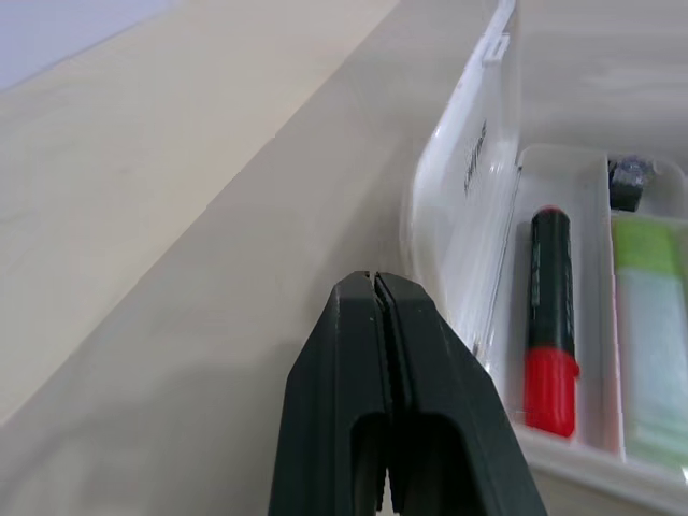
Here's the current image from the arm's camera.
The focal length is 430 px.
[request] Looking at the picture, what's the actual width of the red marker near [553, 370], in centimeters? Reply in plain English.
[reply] Width-wise, the red marker near [553, 370] comes in at 1.6 cm.
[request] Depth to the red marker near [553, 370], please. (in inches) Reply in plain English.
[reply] Looking through the camera, the red marker near [553, 370] is about 5.8 in away.
